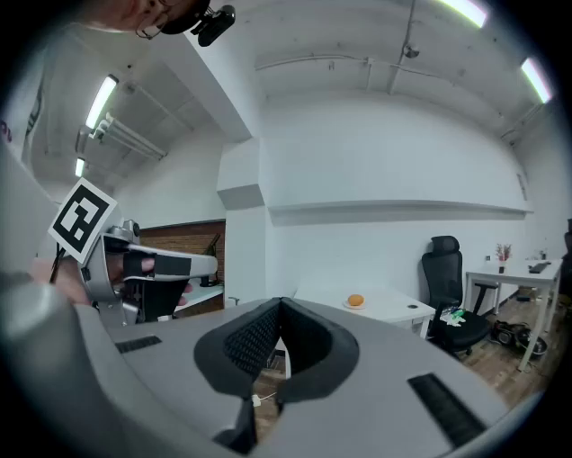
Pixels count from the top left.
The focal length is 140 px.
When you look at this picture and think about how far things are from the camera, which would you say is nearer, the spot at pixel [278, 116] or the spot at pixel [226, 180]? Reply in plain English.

Of the spot at pixel [226, 180] and the spot at pixel [278, 116], the one nearer the lens is the spot at pixel [226, 180].

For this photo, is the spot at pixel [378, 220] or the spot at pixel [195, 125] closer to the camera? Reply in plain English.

Between the spot at pixel [378, 220] and the spot at pixel [195, 125], the lens is nearest to the spot at pixel [378, 220].

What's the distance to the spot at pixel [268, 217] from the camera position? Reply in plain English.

The spot at pixel [268, 217] sits 115.0 centimetres from the camera.

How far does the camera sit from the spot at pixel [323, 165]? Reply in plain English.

The spot at pixel [323, 165] sits 108.5 centimetres from the camera.

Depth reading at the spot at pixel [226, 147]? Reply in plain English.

In this image, the depth of the spot at pixel [226, 147] is roughly 113.8 centimetres.

